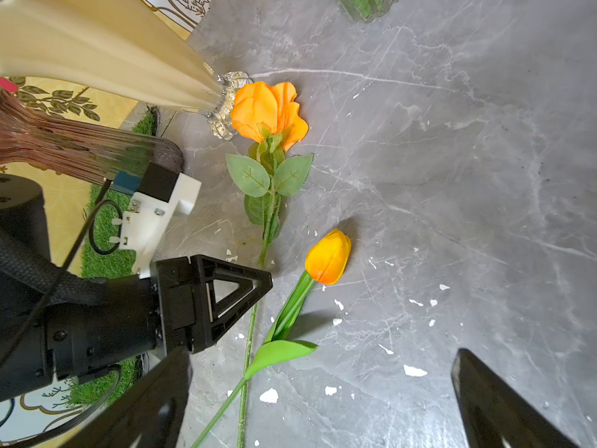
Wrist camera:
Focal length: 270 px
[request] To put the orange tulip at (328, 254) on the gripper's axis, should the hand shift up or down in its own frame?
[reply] To aim directly at the orange tulip at (328, 254), the end effector must shift, in its own frame, down.
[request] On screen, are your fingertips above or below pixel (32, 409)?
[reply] The fingertips appear above pixel (32, 409) in the frame.
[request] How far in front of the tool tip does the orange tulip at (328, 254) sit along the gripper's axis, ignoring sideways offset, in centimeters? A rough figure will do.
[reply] The along-axis distance from the fingertips to the orange tulip at (328, 254) works out to 12 cm.
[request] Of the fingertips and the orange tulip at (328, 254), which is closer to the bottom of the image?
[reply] The fingertips are nearer the bottom of the image than the orange tulip at (328, 254).
